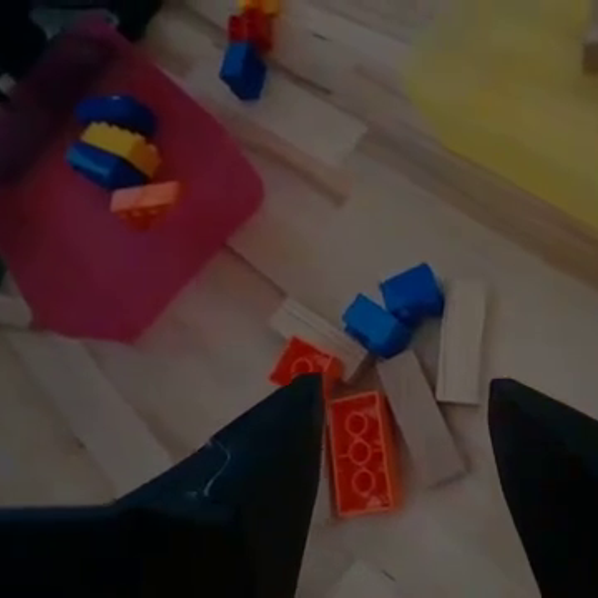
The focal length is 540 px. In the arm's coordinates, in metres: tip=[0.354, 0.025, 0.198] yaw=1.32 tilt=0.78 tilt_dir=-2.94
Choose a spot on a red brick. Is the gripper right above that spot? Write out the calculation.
Red brick: at (364, 449)
Going straight down, the gripper lands at: (536, 451)
Error right in the image ≈ -0.091 m
Error up in the image ≈ 0.001 m
Image right, in the arm's axes = (cos(yaw), sin(yaw)) = (cos(1.32), sin(1.32)) = (0.248, 0.969)
Image up, in the arm's axes = (-sin(yaw), cos(yaw)) = (-0.969, 0.248)
Move = error right × image right + error up × image up = -0.091 × (0.248, 0.969) + 0.001 × (-0.969, 0.248) = (-0.024, -0.088) m
Target = tip + move = (0.354, 0.025) + (-0.024, -0.088) = (0.330, -0.063) m
Distance to move = √((-0.024)² + (-0.088)²) = 0.091 m
Lined up (within 0.02 m)? 0.091 ≥ 0.02, so no
